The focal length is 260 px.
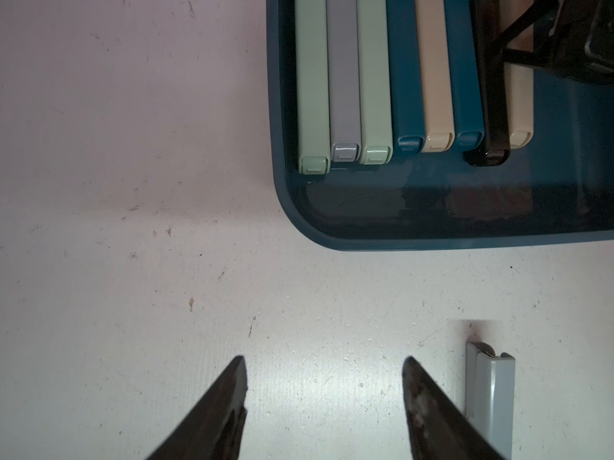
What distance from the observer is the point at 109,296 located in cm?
22.7

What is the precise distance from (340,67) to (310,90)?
3.4 cm

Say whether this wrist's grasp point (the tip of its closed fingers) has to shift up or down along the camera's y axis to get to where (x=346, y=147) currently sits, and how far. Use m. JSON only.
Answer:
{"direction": "up", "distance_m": 0.116}

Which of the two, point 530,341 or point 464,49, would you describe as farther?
point 530,341

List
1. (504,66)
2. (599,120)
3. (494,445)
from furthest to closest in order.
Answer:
(599,120) → (504,66) → (494,445)

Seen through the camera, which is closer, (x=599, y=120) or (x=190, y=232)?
(x=190, y=232)

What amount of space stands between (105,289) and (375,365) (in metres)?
0.246

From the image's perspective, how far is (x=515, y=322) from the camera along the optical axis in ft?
0.824

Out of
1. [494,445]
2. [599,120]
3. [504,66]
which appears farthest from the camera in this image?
[599,120]

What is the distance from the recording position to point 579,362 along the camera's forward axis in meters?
0.253

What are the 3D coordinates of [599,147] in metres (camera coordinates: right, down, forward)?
(0.314, -0.083, 0.257)

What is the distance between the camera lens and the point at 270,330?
235 mm

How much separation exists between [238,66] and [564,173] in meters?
0.354

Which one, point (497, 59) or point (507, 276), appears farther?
point (507, 276)

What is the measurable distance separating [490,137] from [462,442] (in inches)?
9.77

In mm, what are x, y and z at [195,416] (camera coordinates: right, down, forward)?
(-29, 46, 71)

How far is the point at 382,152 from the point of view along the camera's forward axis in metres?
0.219

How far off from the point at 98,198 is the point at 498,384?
374 mm

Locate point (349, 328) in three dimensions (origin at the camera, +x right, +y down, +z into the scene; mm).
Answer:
(41, 86, 241)

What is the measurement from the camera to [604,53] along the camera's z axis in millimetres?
158

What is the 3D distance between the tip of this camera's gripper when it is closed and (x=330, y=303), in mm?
146

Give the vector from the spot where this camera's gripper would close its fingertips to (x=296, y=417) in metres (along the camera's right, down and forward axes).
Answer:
(-0.014, 0.108, 0.138)

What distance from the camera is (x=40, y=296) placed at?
0.733 feet

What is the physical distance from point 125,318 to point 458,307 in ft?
0.995

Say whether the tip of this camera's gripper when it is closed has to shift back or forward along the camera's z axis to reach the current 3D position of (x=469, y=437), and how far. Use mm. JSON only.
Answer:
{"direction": "back", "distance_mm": 35}

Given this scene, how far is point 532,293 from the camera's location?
254 millimetres

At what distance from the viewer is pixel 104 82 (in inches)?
9.29
